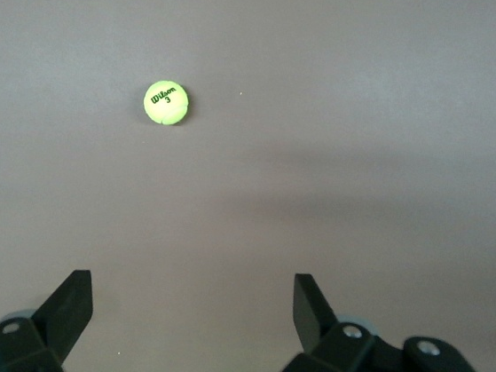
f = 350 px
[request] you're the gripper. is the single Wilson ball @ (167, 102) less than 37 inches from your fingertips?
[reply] yes
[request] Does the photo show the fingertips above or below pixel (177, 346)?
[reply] above
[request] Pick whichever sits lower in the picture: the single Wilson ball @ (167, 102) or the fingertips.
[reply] the fingertips
